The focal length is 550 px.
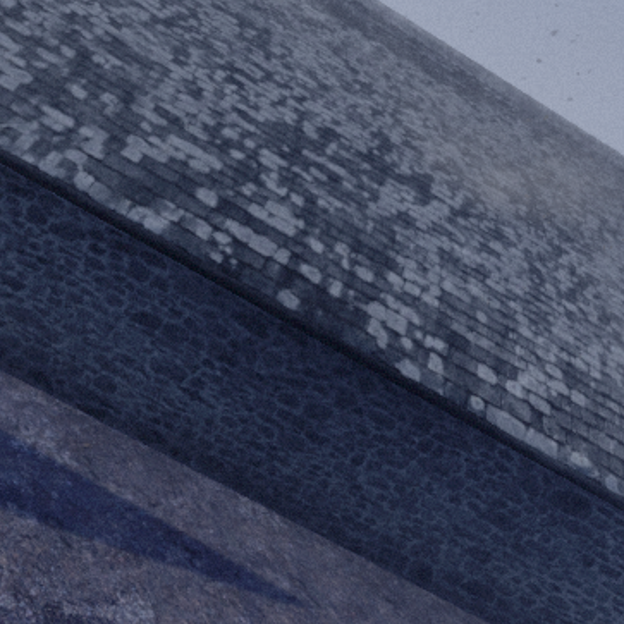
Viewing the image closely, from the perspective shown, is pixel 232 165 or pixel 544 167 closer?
pixel 232 165

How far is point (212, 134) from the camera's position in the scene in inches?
338

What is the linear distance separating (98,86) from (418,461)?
751cm

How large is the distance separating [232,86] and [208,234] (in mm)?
3377

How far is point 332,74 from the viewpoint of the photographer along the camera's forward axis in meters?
11.0

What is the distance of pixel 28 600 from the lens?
15.9ft

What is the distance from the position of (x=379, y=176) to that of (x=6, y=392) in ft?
23.0

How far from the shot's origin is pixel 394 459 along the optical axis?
861cm

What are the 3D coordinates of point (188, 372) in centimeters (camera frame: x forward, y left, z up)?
(793, 184, -87)

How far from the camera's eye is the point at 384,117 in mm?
10990

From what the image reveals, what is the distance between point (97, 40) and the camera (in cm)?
844

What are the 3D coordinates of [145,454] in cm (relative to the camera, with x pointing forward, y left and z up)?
(792, 246, -207)

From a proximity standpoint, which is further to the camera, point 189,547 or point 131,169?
point 131,169

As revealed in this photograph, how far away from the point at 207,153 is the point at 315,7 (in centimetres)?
594

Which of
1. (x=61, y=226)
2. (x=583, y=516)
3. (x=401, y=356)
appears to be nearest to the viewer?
(x=61, y=226)

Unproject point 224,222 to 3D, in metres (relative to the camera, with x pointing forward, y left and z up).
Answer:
(7.86, 1.30, 1.31)

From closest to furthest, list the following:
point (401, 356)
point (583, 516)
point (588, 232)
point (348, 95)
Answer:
point (401, 356), point (583, 516), point (348, 95), point (588, 232)

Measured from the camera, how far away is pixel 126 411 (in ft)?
26.2

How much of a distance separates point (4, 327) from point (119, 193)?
102 inches

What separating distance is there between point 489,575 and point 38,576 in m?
6.98

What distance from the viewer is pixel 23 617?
15.4 ft

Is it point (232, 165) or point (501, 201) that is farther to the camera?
point (501, 201)

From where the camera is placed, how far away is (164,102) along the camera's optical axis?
8461 millimetres
